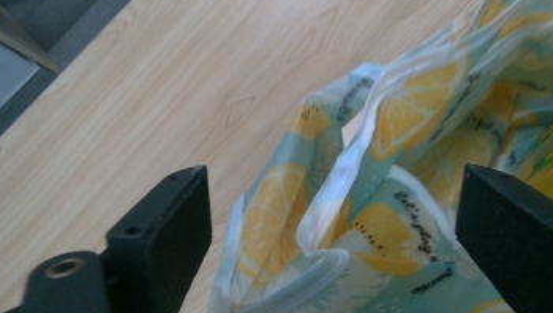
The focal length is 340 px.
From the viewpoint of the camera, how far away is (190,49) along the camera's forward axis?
30.6 centimetres

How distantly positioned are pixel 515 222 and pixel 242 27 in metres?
0.269

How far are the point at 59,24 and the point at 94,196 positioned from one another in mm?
1337

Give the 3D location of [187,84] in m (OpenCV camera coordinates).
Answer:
(-0.074, -0.060, 0.294)

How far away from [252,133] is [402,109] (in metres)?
0.135

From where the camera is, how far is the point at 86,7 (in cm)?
131.3

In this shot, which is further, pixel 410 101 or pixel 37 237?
pixel 37 237

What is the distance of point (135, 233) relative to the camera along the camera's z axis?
69 mm

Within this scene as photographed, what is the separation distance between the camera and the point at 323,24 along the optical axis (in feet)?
0.890

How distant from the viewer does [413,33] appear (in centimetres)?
24.5

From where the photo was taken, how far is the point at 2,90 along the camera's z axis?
3.753 ft

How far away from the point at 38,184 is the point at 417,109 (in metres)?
0.318

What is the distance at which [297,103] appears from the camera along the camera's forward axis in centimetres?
25.5

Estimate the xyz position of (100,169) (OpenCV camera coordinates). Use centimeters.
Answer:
(-14.6, 1.1, 29.3)

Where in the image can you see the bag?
(334,206)

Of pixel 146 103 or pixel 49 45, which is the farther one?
pixel 49 45

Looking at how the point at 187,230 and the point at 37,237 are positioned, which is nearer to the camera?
the point at 187,230

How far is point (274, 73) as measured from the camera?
10.66 inches
